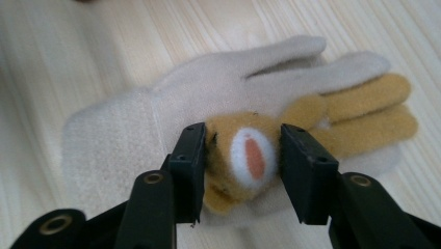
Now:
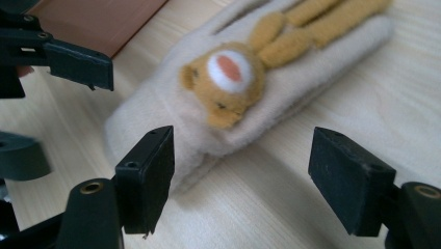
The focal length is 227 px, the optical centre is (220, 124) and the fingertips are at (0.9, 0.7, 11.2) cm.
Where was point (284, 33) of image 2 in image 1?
[317, 128]
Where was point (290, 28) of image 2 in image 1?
[325, 123]
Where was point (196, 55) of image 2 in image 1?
[218, 102]
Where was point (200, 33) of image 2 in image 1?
[230, 67]
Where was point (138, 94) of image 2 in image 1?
[128, 105]
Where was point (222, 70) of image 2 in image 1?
[246, 160]
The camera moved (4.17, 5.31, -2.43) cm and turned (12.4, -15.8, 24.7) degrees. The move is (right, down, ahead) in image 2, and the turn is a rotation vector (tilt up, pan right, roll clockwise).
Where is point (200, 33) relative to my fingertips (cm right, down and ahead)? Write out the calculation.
Match in image 1: (230, 67)
Lens distortion: small
With the camera's turn undone = (230, 67) rotated by (-12.4, 15.8, -24.7) degrees = (277, 102)
Shift in x = 277 - 200 = 77 px
Pixels from centre = 277 - 220 = 57 px
Depth = (focal length * move right - pixels from centre * move ahead) / shift = (227 * 4.17 - 57 * (-2.43)) / 77 = (946.59 - (-138.51)) / 77 = 1085.1 / 77 = 14.1 cm
Right of the camera = (x - centre x) * depth / focal length = (200 - 220) * 14.1 / 227 = -1.2 cm
Down from the camera = (y - centre y) * depth / focal length = (33 - 124) * 14.1 / 227 = -5.7 cm
Offset = (right, down, depth) - fingertips = (-1.2, -5.7, 14.1) - (0.9, 0.7, 11.2) = (-2.1, -6.4, 2.9) cm
If I closed now, would that point be between the fingertips? no
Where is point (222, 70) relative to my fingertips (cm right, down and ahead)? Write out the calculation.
Match in image 1: (246, 160)
Lens distortion: small
With the camera's turn undone = (246, 160) rotated by (-12.4, 15.8, -24.7) degrees = (341, 186)
Shift in x = 341 - 222 = 119 px
Pixels from centre = 341 - 220 = 121 px
Depth = (focal length * move right - pixels from centre * move ahead) / shift = (227 * 4.17 - 121 * (-2.43)) / 119 = (946.59 - (-294.03)) / 119 = 1240.62 / 119 = 10.4 cm
Right of the camera = (x - centre x) * depth / focal length = (222 - 220) * 10.4 / 227 = 0.1 cm
Down from the camera = (y - centre y) * depth / focal length = (70 - 124) * 10.4 / 227 = -2.5 cm
Offset = (right, down, depth) - fingertips = (0.1, -2.5, 10.4) - (0.9, 0.7, 11.2) = (-0.8, -3.2, -0.8) cm
If I closed now, would that point be between the fingertips? no
